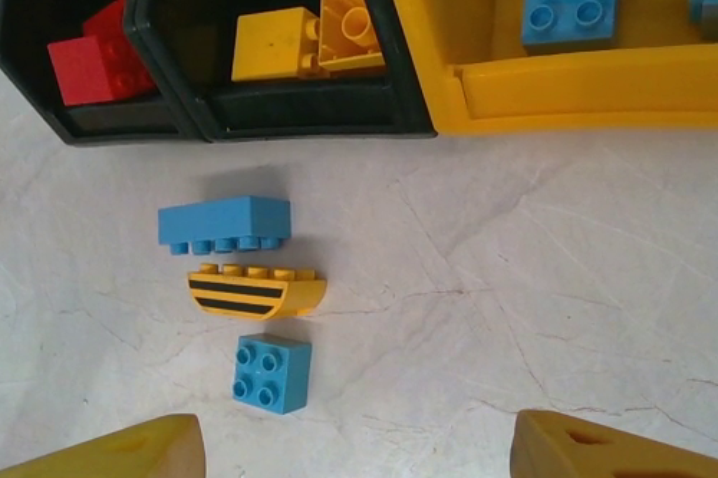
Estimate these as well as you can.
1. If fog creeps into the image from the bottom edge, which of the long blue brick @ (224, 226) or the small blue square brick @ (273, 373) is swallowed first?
The small blue square brick.
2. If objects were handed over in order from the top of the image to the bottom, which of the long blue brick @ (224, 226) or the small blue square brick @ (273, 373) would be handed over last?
The small blue square brick.
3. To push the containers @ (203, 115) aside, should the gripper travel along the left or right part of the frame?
Left.
